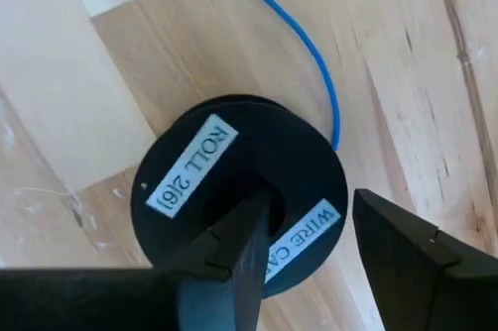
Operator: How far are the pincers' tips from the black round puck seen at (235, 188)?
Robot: 28 millimeters
